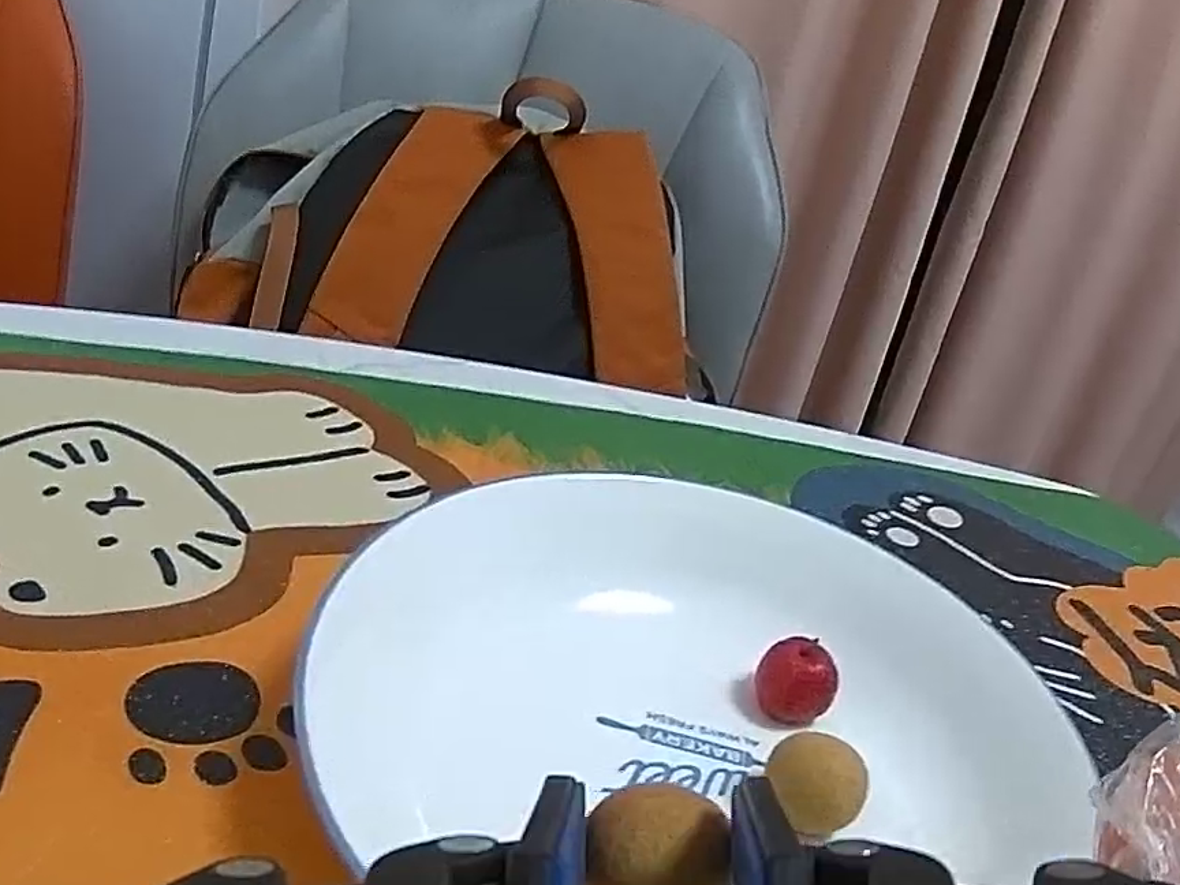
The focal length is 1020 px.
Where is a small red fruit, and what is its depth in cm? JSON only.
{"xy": [798, 682], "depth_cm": 29.1}
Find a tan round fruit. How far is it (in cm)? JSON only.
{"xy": [661, 841], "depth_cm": 13.5}
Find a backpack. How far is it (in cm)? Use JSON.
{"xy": [450, 231], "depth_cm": 65.9}
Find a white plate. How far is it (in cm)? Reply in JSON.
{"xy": [533, 626], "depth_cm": 28.8}
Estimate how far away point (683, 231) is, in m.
0.743
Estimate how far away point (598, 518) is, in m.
0.311
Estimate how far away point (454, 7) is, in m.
0.748
